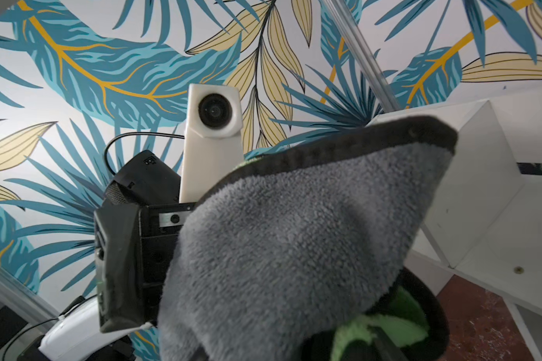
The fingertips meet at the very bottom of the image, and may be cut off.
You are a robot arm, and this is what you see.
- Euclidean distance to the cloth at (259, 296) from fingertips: 0.04 meters
